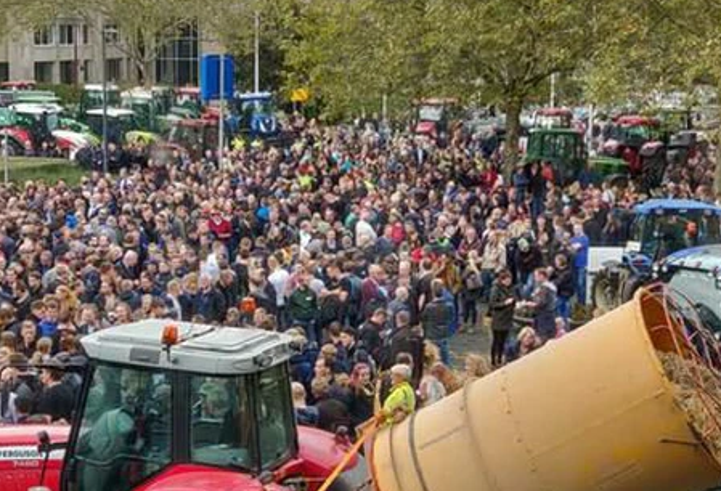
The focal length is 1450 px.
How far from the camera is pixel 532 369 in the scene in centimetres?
839

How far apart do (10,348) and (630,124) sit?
3628 centimetres

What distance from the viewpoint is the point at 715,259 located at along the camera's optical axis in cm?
1538

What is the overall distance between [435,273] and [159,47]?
151 ft

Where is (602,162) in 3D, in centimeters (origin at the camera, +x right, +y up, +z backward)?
(643, 219, -3864)

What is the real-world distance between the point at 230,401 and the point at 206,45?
5918 cm

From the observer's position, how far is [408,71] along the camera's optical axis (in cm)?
3106

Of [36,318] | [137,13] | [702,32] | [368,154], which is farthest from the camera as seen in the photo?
[137,13]

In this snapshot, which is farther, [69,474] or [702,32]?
[702,32]

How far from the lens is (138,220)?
26.0 metres

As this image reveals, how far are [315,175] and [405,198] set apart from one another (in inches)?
218

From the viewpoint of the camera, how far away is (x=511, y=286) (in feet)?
68.5

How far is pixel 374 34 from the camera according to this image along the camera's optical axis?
3187cm

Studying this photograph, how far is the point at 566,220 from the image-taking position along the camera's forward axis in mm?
25403

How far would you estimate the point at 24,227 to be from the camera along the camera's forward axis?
23.1m

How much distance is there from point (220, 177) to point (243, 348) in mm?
21714

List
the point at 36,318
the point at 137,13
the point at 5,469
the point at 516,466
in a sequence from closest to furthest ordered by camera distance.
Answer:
the point at 516,466, the point at 5,469, the point at 36,318, the point at 137,13

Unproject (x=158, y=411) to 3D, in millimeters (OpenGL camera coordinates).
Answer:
(-1316, -1081, -9407)

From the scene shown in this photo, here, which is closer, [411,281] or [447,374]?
[447,374]

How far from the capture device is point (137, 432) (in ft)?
30.8

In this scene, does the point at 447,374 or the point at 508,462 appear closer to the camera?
the point at 508,462

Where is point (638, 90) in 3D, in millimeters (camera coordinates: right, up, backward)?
(5931, 3300, -31185)

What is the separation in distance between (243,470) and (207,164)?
89.8 feet
